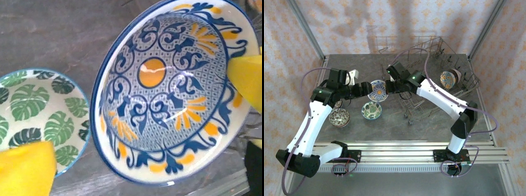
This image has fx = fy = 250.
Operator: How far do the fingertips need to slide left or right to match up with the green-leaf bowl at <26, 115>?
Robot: left 147 millimeters
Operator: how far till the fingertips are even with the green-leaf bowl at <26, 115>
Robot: 167 millimeters
